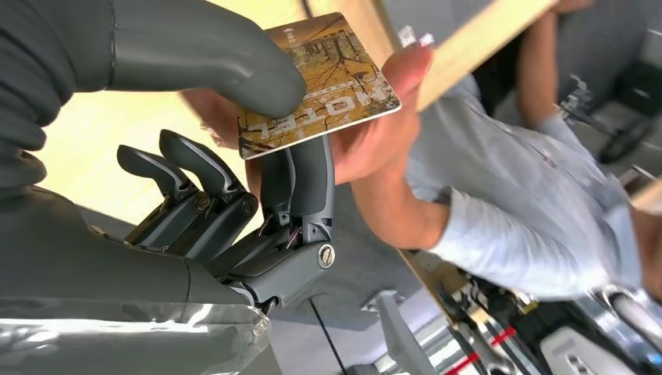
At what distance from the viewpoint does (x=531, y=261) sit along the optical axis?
0.43 m
